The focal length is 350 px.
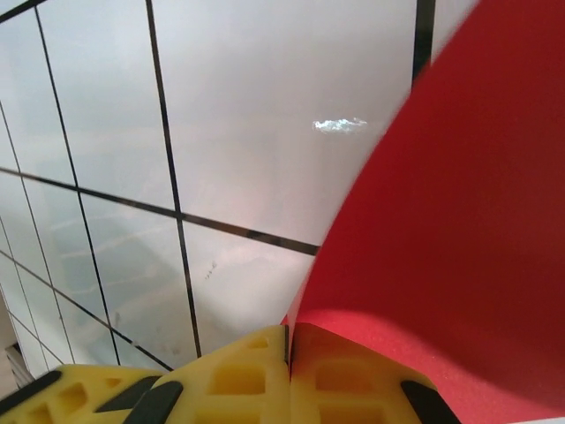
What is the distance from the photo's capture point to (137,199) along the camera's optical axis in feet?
0.56

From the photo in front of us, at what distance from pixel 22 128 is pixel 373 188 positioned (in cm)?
25.9

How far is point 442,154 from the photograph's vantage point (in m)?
0.08

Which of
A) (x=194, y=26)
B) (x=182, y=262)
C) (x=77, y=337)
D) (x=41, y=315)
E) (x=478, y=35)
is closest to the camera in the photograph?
(x=478, y=35)

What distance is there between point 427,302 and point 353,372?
31 millimetres

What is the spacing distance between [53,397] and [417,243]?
0.14 metres

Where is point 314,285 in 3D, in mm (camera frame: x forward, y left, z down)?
(108, -10, 22)

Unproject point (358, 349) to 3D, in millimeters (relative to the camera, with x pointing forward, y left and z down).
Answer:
(75, -17, 29)

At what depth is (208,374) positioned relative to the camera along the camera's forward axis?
2.61 inches

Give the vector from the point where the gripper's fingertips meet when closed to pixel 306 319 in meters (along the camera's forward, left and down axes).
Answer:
(0.016, -0.006, -0.002)

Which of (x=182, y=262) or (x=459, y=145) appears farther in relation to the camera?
(x=182, y=262)

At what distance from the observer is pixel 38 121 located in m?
0.22

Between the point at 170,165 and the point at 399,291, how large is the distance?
0.339ft

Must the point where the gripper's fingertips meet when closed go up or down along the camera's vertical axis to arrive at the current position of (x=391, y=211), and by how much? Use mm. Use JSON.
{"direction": "up", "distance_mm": 35}

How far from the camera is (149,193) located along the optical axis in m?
0.16

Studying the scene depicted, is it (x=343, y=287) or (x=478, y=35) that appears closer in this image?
(x=478, y=35)

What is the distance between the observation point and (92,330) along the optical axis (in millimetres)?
269

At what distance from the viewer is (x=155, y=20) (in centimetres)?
12.8

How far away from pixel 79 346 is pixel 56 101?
0.709 ft

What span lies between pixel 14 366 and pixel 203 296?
0.59 m

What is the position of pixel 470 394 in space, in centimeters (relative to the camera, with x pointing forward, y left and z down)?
(9.1, -4.9, 4.7)

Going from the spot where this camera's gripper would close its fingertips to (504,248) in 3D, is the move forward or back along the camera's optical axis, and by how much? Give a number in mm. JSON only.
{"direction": "back", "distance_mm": 18}

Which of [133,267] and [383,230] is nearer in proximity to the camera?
[383,230]

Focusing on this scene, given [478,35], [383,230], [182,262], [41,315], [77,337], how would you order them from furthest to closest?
[41,315] → [77,337] → [182,262] → [383,230] → [478,35]

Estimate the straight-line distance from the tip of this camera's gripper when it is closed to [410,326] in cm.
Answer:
3.3

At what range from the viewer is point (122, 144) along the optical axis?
6.51 inches

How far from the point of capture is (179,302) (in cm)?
17.4
